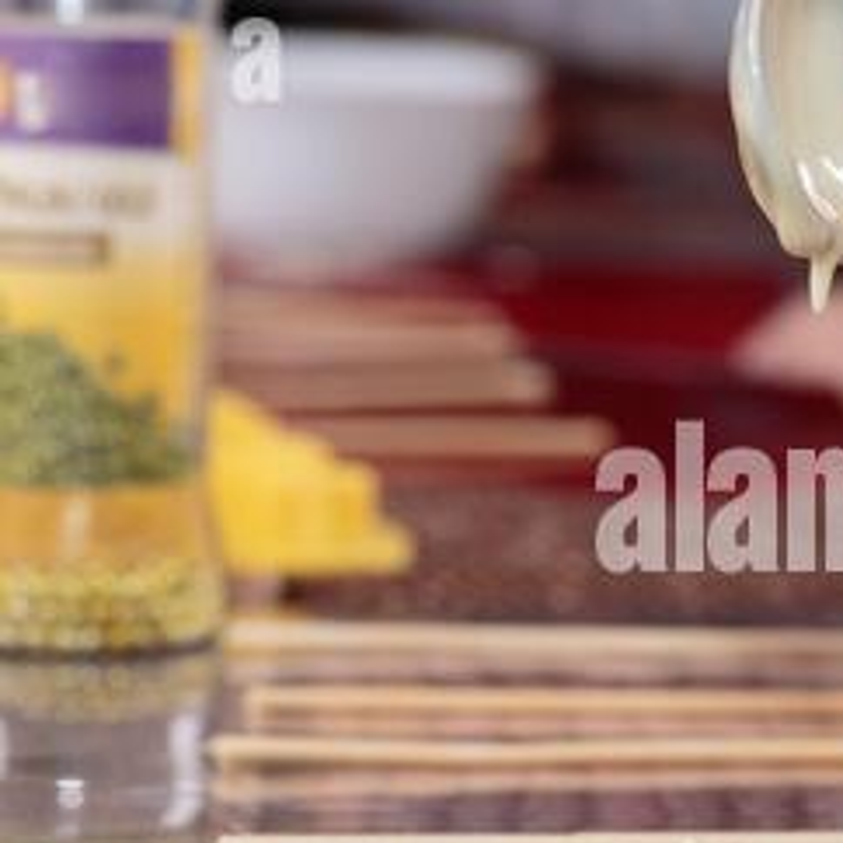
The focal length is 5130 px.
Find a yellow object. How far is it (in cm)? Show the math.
Pixel: (294, 503)
Edges: (210, 419), (391, 573)
Size in pixels = √((391 − 210)² + (573 − 419)²) = 238 px
True size ≈ 6.3 cm
Distance from the camera = focal length × true size ÷ size in pixels = 5130 × 6.3 ÷ 238 = 135.8 cm
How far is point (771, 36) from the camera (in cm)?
94.3
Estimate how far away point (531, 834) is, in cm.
102.8
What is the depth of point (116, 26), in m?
1.193
